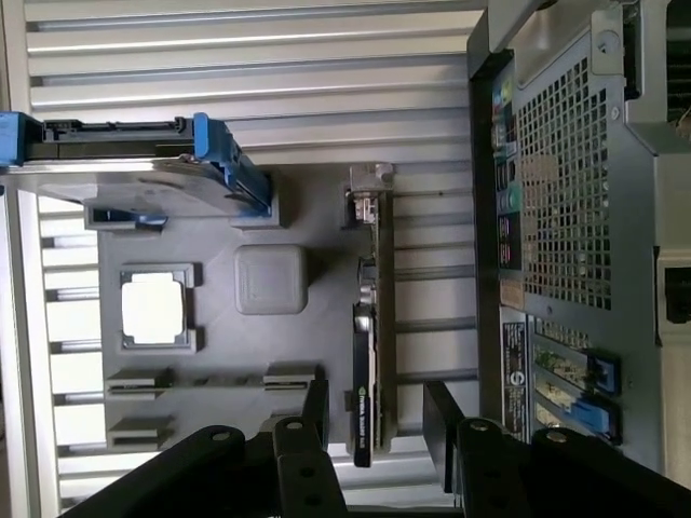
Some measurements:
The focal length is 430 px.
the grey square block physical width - 0.030 metres
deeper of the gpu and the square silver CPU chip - the square silver CPU chip
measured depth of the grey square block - 0.171 metres
